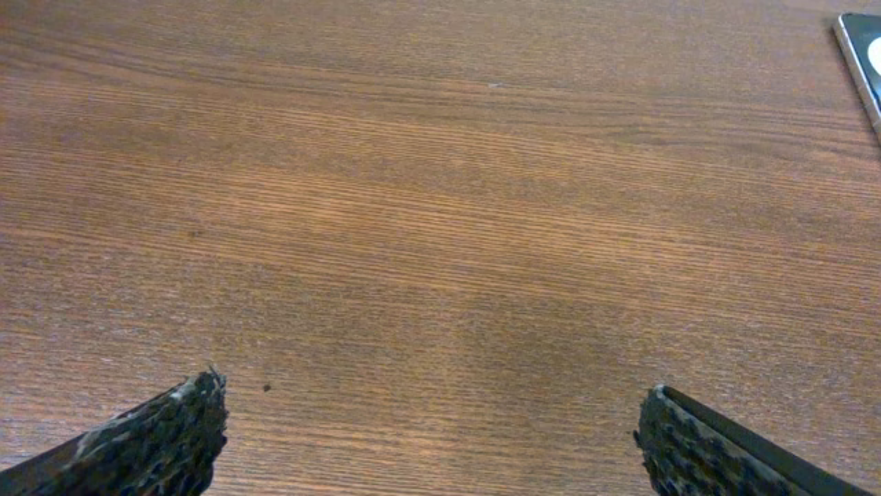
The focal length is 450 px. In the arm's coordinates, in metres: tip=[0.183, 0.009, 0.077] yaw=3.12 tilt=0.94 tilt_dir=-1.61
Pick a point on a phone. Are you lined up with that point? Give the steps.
Phone: pixel (858, 26)
Spot straight below the gripper: (429, 442)
Error right in the image ~ 0.279 m
Error up in the image ~ 0.259 m
Image right, in the arm's axes = (cos(yaw), sin(yaw)) = (cos(3.12), sin(3.12)) = (-1.000, 0.022)
Image up, in the arm's axes = (-sin(yaw), cos(yaw)) = (-0.022, -1.000)
Move = error right * image right + error up * image up = 0.279 * (-1.000, 0.022) + 0.259 * (-0.022, -1.000) = (-0.285, -0.253) m
Goal = tip + move = (0.183, 0.009) + (-0.285, -0.253) = (-0.102, -0.244) m
Distance to move = sqrt((-0.285)**2 + (-0.253)**2) = 0.381 m
Lined up (within 0.02 m)? 0.381 >= 0.02, so no
